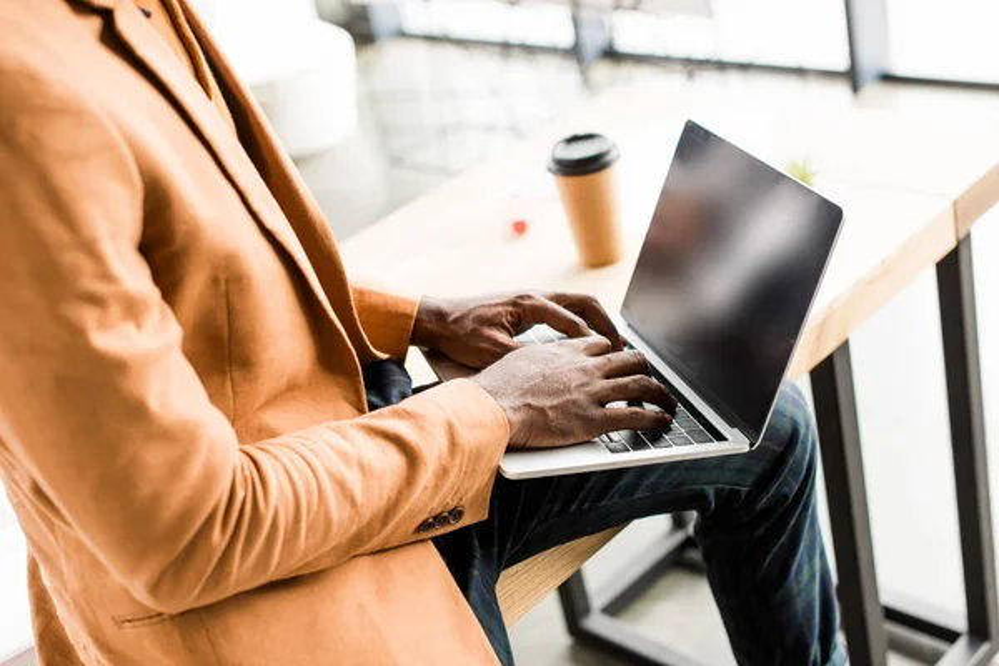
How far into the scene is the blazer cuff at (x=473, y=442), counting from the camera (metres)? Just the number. 1.68
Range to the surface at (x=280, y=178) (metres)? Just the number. 1.80
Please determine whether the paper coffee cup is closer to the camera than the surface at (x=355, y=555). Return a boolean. False
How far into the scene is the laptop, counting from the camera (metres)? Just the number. 1.85
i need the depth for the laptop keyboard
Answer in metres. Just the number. 1.78
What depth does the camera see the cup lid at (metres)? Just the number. 2.08
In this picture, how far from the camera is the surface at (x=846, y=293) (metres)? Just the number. 1.96
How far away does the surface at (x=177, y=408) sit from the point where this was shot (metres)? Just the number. 1.50
